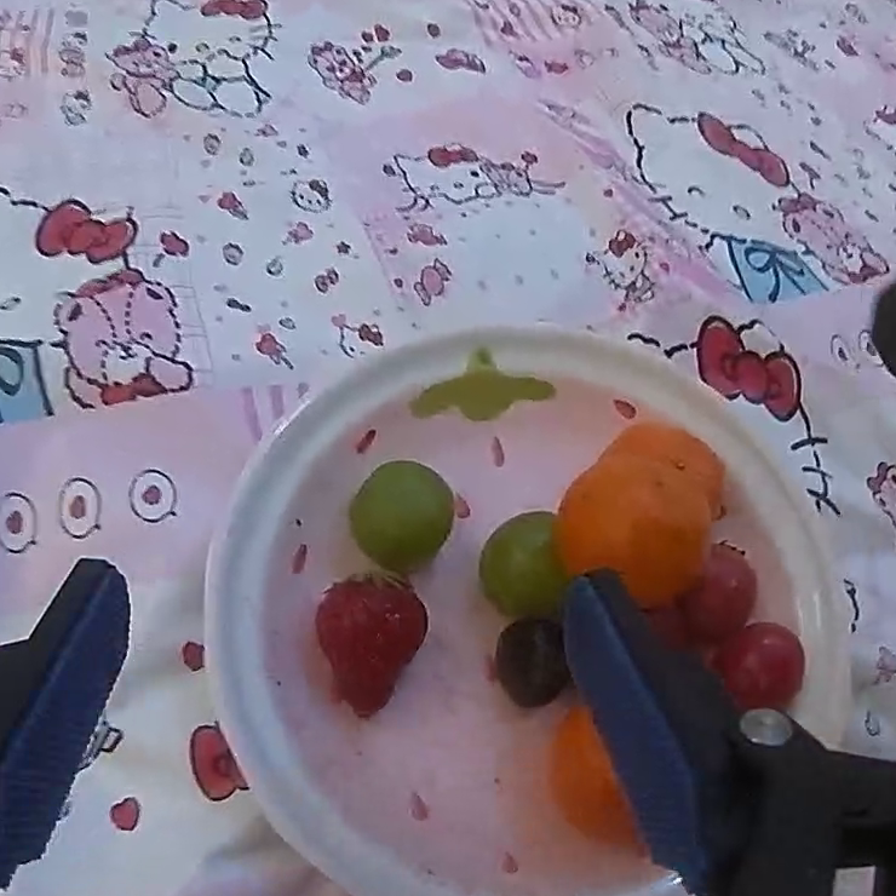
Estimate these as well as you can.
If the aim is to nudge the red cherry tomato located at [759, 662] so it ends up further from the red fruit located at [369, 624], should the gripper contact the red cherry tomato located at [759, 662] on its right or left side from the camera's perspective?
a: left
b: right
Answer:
a
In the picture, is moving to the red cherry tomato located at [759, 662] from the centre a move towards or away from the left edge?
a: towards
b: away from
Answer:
b
